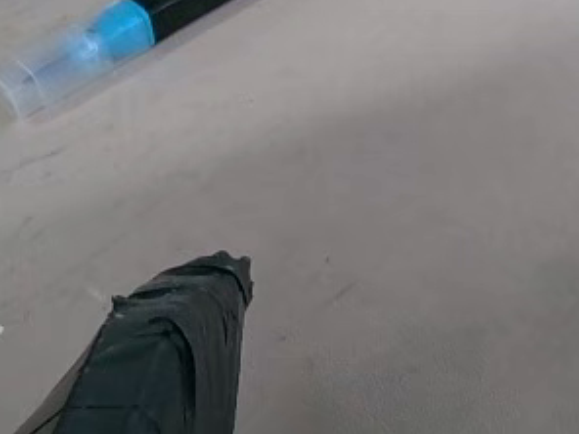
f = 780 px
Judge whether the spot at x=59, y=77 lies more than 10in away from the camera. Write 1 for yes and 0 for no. 0
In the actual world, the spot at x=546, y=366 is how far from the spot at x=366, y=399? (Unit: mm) Around 27mm, point to point.
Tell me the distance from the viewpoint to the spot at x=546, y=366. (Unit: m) 0.113m, roughly.
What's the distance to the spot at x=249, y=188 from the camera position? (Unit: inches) 5.6in, roughly.
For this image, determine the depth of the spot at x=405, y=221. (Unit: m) Depth: 0.135m.
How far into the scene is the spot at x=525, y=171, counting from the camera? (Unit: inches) Somewhere near 5.6in.
